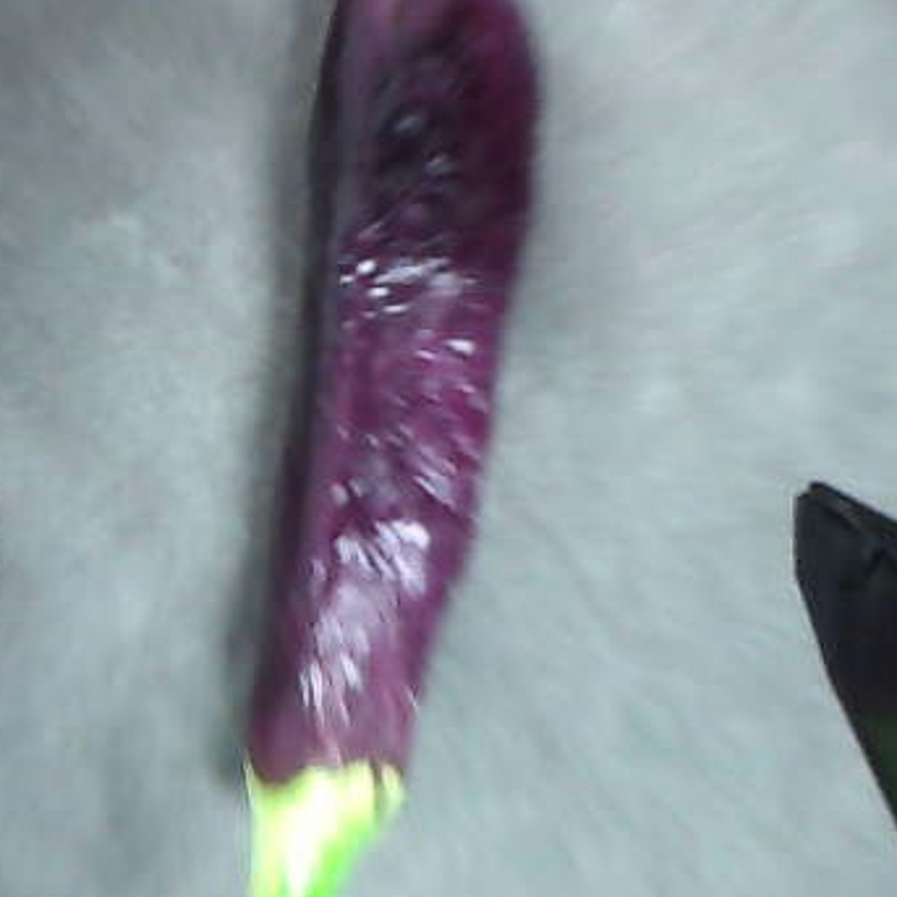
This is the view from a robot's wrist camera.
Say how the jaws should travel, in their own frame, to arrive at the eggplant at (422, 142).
4 mm right, 24 mm up, 85 mm forward

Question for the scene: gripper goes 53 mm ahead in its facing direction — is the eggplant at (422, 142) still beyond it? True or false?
true

